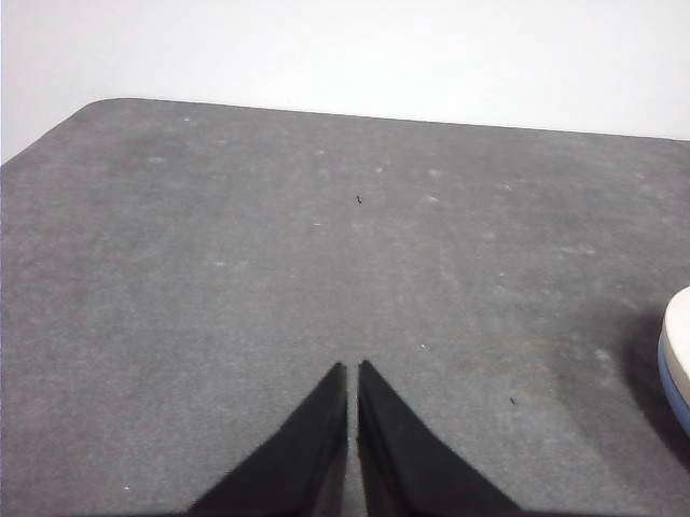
viewer distance to the spot at (71,362) (centimeters) = 27.1
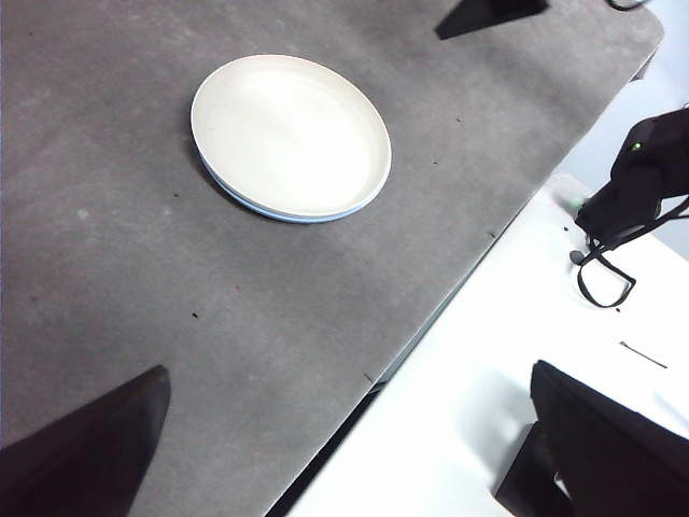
viewer distance to the spot at (121,117) (centimeters) = 48.3
